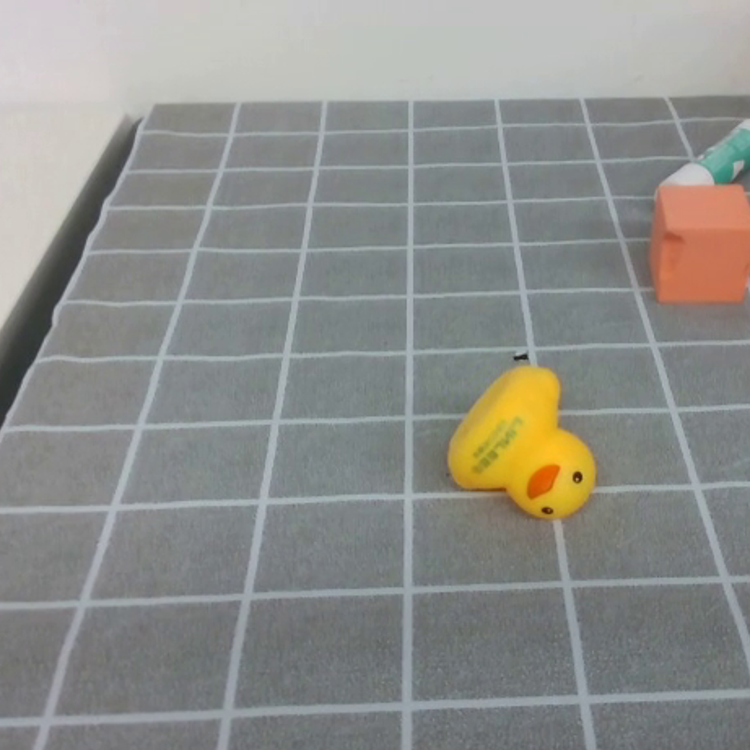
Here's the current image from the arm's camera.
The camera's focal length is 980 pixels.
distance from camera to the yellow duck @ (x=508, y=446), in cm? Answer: 31.3
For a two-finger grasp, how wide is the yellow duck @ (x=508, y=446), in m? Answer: 0.045
